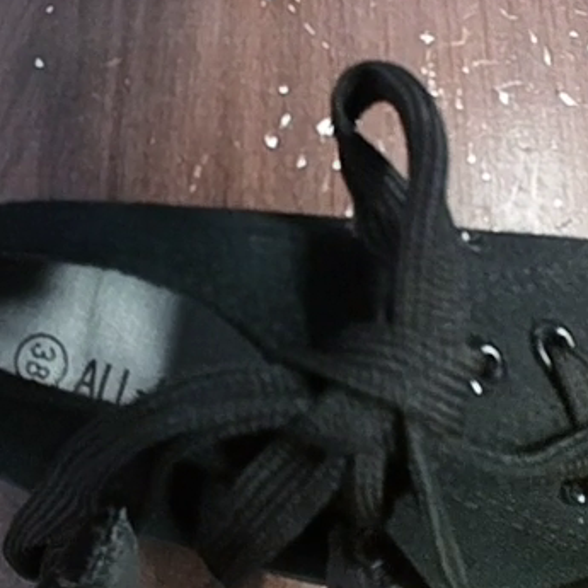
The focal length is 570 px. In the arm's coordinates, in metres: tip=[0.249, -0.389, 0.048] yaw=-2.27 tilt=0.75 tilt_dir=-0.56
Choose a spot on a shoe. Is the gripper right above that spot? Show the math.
Shoe: at (399, 408)
Where the gripper would land: (232, 530)
Gap right in the image ≈ 0.023 m
Gap up in the image ≈ 0.022 m
Image right, in the arm's axes = (cos(yaw), sin(yaw)) = (cos(-2.27), sin(-2.27)) = (-0.644, -0.765)
Image up, in the arm's axes = (-sin(yaw), cos(yaw)) = (0.765, -0.644)
Move = gap right × image right + gap up × image up = 0.023 × (-0.644, -0.765) + 0.022 × (0.765, -0.644) = (0.002, -0.032) m
Goal = tip + move = (0.249, -0.389) + (0.002, -0.032) = (0.251, -0.421) m
Distance to move = √(0.002² + (-0.032)²) = 0.032 m
Lined up (within 0.02 m)? 0.032 ≥ 0.02, so no
